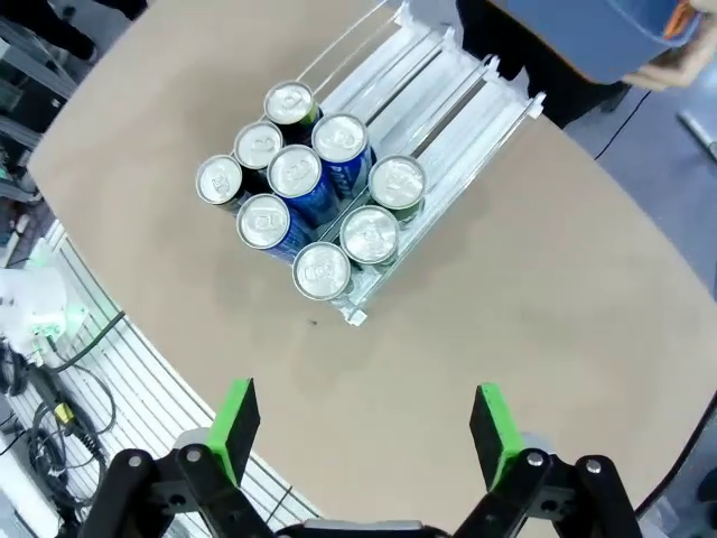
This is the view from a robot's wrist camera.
**Question:** Would you say the spot at (x=545, y=435) sits under 60 cm away from the camera?
Options: No | Yes
**Answer:** Yes

**Question:** Looking at this photo, what's the depth of the spot at (x=577, y=413)?
Options: 145.3 cm | 45.1 cm | 260.8 cm | 80.9 cm
**Answer:** 45.1 cm

**Question:** How much is the distance from the spot at (x=333, y=105) to the spot at (x=101, y=302)?
Options: 89.9 cm | 56.9 cm
**Answer:** 56.9 cm

